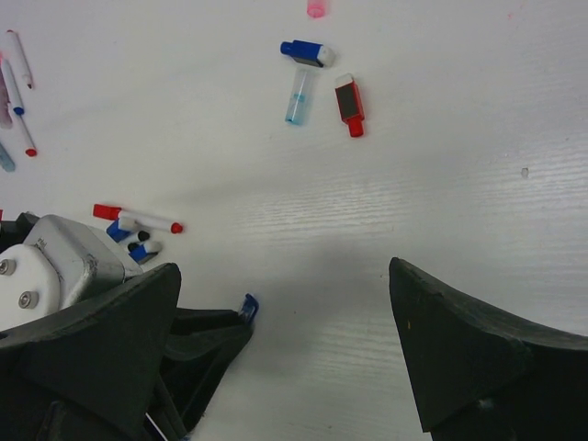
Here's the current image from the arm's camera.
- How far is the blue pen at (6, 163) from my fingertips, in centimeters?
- 44.9 centimeters
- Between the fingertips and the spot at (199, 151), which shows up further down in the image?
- The fingertips
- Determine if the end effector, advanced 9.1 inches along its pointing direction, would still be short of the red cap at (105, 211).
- No
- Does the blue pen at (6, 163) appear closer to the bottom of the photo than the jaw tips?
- No
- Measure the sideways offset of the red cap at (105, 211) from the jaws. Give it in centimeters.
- Left by 17.2 centimeters
